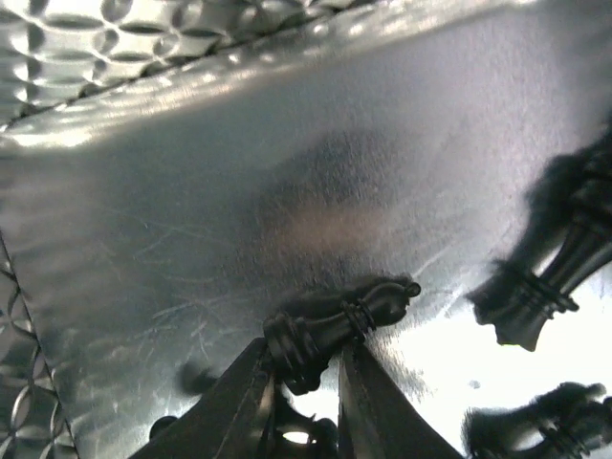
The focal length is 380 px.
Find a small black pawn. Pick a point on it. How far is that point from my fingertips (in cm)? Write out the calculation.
Where the fingertips would meet: at (311, 355), depth ≈ 9.6 cm
Small black pawn: at (302, 344), depth ≈ 8.7 cm
Ahead = object depth - fingertip depth = 8.7 - 9.6 = -0.9 cm
Right of the fingertips ≈ -0.2 cm
Down from the fingertips ≈ -0.6 cm
Total distance = sqrt(ahead^2 + right^2 + down^2) = sqrt((-0.9)^2 + (-0.2)^2 + (-0.6)^2) = 1.1 cm
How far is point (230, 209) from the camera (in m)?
0.096
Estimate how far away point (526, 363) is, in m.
0.093
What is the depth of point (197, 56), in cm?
9.0
